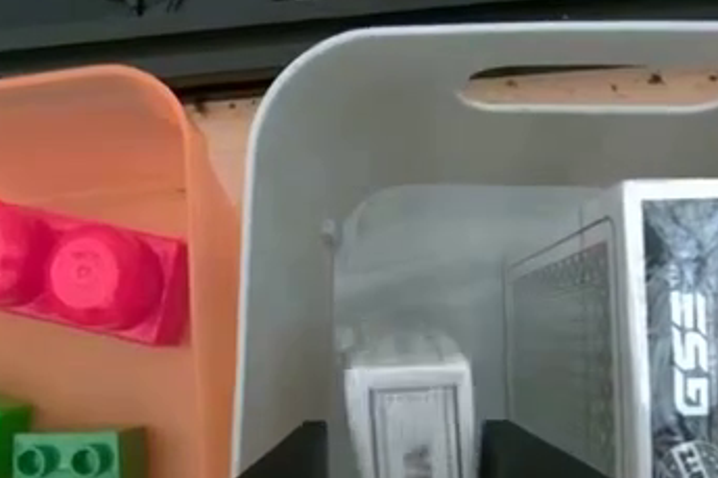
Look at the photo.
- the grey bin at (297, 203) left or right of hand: left
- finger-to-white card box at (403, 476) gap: 0.6 cm
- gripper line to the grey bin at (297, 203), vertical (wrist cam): up 2.9 cm
